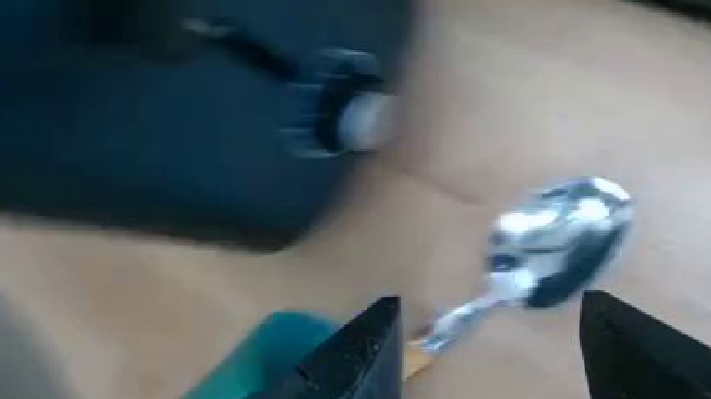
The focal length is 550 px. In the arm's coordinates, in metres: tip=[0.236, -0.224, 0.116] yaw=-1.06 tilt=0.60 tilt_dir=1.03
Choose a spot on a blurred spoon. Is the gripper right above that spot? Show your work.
Blurred spoon: pixel (544, 253)
Going straight down, the gripper lands at: (552, 321)
Offset right in the picture: about -0.001 m
Offset up in the picture: about 0.026 m
Picture right, in the arm's axes = (cos(yaw), sin(yaw)) = (cos(-1.06), sin(-1.06)) = (0.489, -0.872)
Picture up, in the arm's axes = (-sin(yaw), cos(yaw)) = (0.872, 0.489)
Move = offset right * picture right + offset up * picture up = -0.001 * (0.489, -0.872) + 0.026 * (0.872, 0.489) = (0.022, 0.014) m
New position = tip + move = (0.236, -0.224) + (0.022, 0.014) = (0.258, -0.210) m
Distance to move = sqrt(0.022^2 + 0.014^2) = 0.026 m
Lined up (within 0.02 m)? 0.026 >= 0.02, so no
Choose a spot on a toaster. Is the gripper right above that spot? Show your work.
Toaster: pixel (116, 71)
Going straight down, the gripper lands at: (552, 321)
Offset right in the picture: about -0.074 m
Offset up in the picture: about 0.053 m
Picture right, in the arm's axes = (cos(yaw), sin(yaw)) = (cos(-1.06), sin(-1.06)) = (0.489, -0.872)
Picture up, in the arm's axes = (-sin(yaw), cos(yaw)) = (0.872, 0.489)
Move = offset right * picture right + offset up * picture up = -0.074 * (0.489, -0.872) + 0.053 * (0.872, 0.489) = (0.010, 0.090) m
New position = tip + move = (0.236, -0.224) + (0.010, 0.090) = (0.246, -0.134) m
Distance to move = sqrt(0.010^2 + 0.090^2) = 0.091 m
Lined up (within 0.02 m)? 0.091 >= 0.02, so no
